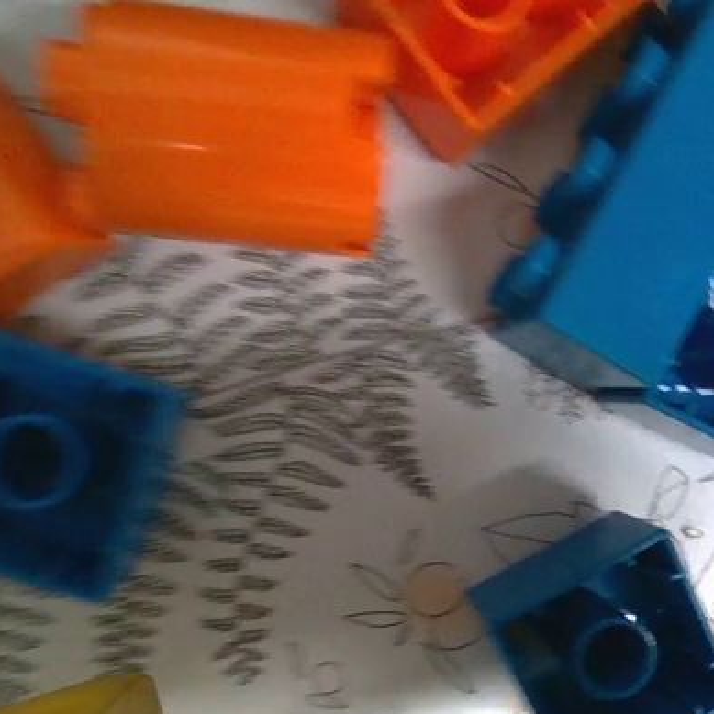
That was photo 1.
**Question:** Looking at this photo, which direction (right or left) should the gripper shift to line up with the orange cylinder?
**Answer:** Left.

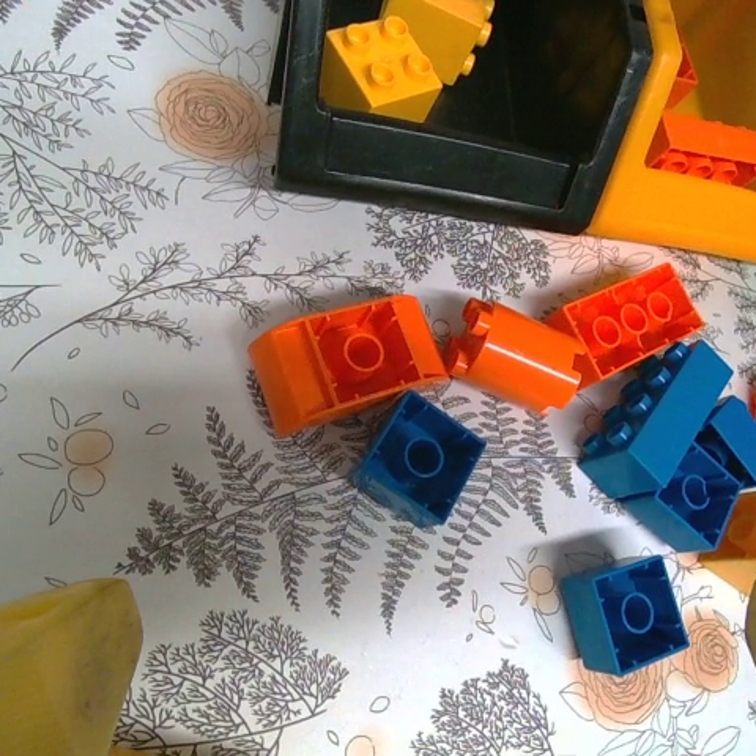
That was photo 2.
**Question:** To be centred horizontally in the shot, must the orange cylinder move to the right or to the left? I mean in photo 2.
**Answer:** Left.

